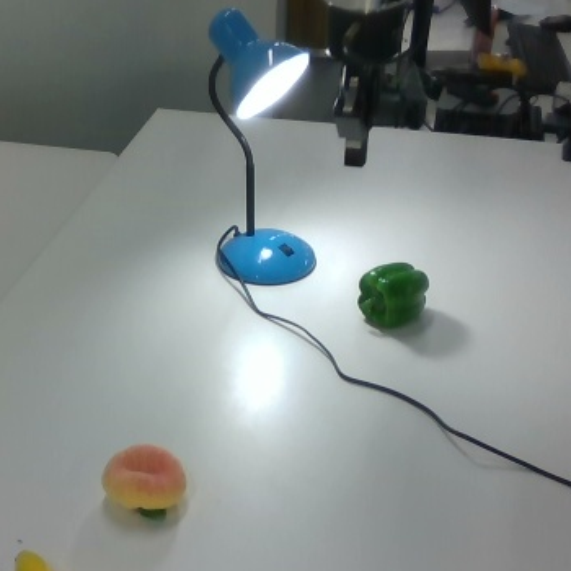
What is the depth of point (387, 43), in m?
0.972
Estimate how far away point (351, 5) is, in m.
0.944
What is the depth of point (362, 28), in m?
0.961
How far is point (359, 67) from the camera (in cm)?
98.4
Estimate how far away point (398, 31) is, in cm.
97.4
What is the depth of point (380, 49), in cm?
97.3
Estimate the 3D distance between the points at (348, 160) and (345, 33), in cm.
14.8
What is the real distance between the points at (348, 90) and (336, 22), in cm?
6.7
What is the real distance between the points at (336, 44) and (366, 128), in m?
0.100
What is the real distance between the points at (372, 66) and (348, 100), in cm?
5.5
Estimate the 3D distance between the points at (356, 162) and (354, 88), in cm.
9.8
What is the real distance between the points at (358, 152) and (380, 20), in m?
0.151
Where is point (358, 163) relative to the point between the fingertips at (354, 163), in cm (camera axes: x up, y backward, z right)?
-0.4, 1.6, 0.0
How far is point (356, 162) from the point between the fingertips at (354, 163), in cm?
1.8
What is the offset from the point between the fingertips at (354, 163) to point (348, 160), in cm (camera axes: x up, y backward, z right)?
0.0, 1.5, -1.0
